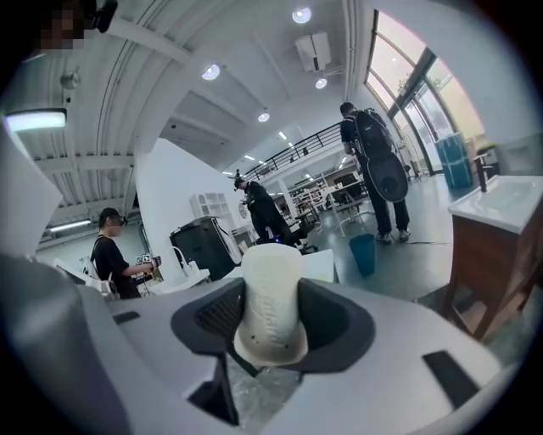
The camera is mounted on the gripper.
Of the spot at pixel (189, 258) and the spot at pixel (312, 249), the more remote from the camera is the spot at pixel (312, 249).
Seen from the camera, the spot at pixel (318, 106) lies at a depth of 13.7 ft.
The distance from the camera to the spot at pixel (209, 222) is 5.0 ft.
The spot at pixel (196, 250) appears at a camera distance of 4.4 ft.
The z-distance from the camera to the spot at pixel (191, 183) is 8.8 ft.
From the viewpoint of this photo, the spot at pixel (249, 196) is 4.7 ft away.
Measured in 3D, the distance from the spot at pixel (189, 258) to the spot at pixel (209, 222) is 1.7 ft.
